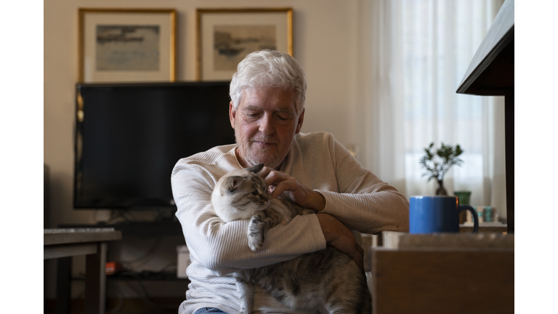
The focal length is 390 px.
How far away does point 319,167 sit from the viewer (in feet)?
4.24

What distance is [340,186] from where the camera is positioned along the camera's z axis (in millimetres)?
1295

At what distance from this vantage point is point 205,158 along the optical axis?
4.24 feet

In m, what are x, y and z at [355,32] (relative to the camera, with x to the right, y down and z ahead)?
(0.61, -0.99, 3.11)

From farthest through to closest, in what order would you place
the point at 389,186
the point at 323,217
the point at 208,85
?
the point at 208,85 → the point at 389,186 → the point at 323,217

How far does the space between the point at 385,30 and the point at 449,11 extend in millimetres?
478

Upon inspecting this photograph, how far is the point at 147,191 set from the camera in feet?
9.43

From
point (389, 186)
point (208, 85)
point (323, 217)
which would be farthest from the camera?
point (208, 85)

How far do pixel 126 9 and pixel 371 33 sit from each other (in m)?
1.94

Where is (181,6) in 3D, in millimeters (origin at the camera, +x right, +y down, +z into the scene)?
(-786, -1212, 3150)

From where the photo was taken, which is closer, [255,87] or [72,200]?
[255,87]

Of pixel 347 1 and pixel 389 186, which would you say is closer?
pixel 389 186

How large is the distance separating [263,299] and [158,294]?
2.36 m

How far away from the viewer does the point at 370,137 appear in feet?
9.86

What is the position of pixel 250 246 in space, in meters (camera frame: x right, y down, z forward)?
(-0.06, 0.20, 0.87)

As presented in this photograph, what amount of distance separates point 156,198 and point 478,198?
236cm

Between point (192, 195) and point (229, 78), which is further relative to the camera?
point (229, 78)

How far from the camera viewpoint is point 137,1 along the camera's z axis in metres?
3.15

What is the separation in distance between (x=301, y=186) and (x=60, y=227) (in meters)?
2.43

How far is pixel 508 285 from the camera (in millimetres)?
502

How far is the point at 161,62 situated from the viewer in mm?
3131

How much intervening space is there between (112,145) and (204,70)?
2.96 feet

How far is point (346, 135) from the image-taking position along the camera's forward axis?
10.2 ft
